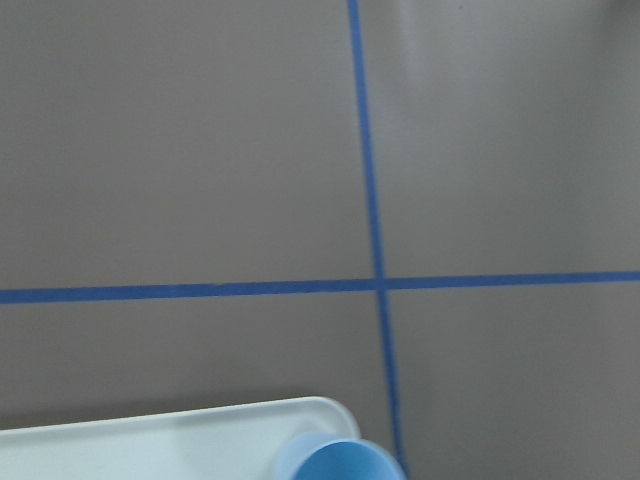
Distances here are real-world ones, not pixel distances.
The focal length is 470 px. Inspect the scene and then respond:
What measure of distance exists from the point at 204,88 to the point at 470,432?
36.0cm

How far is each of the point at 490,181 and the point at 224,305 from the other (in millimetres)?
271

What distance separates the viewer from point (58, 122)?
13.74 inches

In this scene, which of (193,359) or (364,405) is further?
(364,405)

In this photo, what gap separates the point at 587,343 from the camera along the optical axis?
43.2 cm

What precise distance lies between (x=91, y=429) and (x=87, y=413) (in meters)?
0.011

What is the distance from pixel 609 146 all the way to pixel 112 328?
0.507m

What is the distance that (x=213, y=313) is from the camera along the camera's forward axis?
13.82 inches

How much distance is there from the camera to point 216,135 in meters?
0.379

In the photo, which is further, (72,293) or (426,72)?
(426,72)

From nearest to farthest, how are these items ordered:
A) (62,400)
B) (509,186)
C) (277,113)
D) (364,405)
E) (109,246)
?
(62,400) → (109,246) → (364,405) → (277,113) → (509,186)

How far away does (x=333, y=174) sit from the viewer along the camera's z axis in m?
0.400

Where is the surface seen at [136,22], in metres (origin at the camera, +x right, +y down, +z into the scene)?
(-0.151, -0.181, 0.380)

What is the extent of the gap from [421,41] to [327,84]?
11.3 cm

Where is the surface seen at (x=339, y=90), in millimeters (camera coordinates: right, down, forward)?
(17, -137, 418)

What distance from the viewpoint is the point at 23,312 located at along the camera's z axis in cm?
31.8

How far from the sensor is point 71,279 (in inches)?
13.00

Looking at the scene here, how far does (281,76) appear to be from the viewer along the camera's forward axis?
0.405 m

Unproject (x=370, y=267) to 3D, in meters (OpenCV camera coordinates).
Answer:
(0.042, 0.021, 0.392)

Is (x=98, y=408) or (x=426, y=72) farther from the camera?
(x=426, y=72)

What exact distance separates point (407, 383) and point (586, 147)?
0.313m

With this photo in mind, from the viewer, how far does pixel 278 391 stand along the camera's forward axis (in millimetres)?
351

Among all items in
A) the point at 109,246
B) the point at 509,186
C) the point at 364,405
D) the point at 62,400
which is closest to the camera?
the point at 62,400
